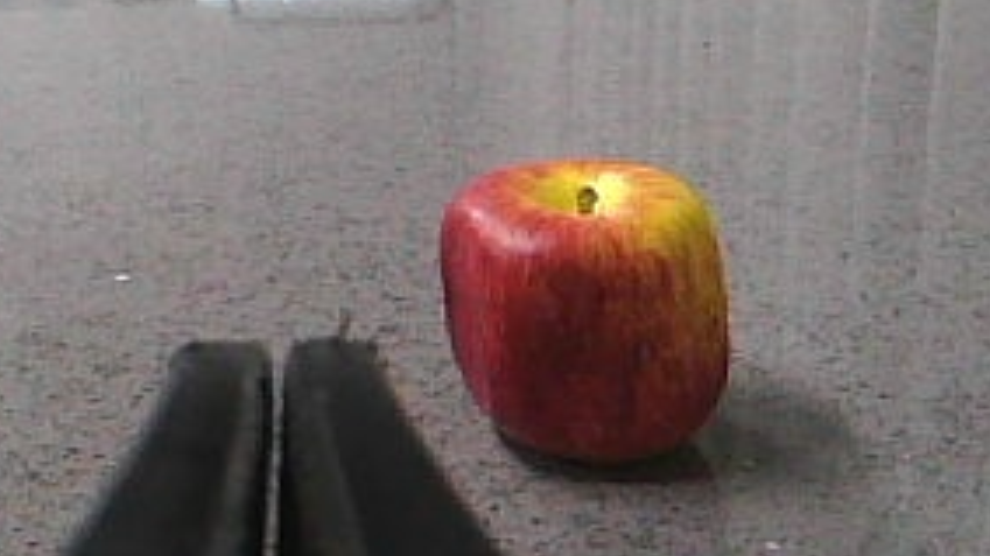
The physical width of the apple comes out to 65mm.
